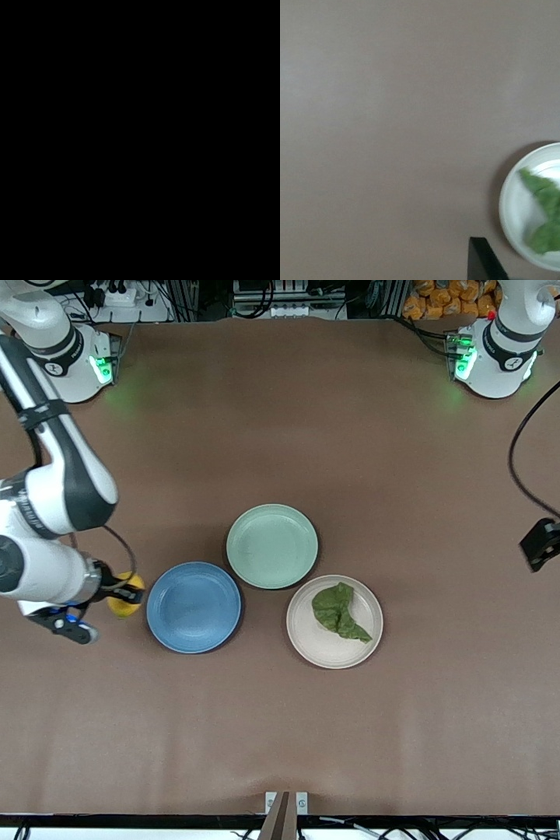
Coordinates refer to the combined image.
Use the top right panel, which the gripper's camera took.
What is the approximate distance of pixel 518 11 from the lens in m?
0.567

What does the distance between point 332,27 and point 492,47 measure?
10.22 inches

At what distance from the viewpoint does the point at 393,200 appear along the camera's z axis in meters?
0.567

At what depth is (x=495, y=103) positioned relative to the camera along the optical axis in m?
0.570

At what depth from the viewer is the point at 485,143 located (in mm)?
572

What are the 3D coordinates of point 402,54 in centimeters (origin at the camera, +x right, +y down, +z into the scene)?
(-2.8, -13.8, 55.7)

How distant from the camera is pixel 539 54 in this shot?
0.572 meters

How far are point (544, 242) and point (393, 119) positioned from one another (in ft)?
0.981

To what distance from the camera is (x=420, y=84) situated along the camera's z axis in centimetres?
56.1

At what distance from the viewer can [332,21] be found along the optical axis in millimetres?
548

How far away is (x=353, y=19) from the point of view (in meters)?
0.550

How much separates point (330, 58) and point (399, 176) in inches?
8.74

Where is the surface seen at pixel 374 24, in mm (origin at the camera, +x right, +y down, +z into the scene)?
(-73, -187, 552)

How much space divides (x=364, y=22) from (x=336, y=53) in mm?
67
